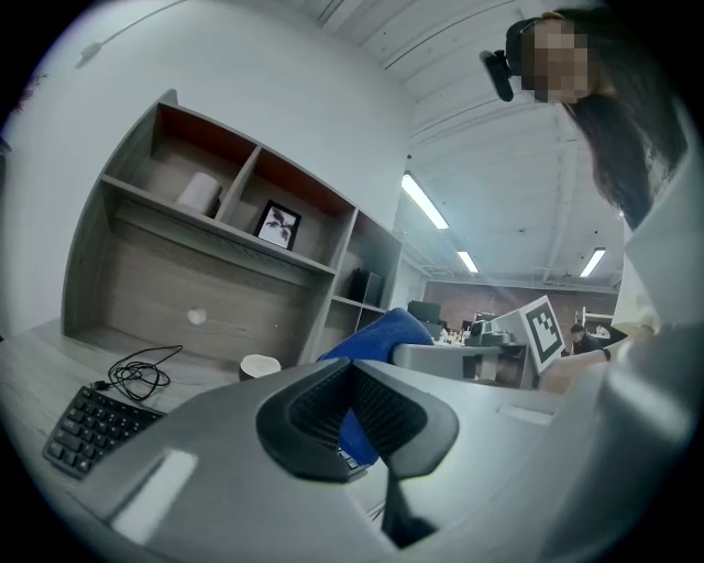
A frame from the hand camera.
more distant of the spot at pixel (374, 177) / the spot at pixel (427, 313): The spot at pixel (427, 313)
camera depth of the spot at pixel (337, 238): 0.510 m
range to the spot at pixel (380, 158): 0.771 m
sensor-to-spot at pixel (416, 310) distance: 2.828 m
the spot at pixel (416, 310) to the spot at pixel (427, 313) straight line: 0.226 m
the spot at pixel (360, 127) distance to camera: 0.678 m
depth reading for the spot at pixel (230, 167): 0.357 m
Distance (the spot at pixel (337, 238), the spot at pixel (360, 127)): 0.688 m
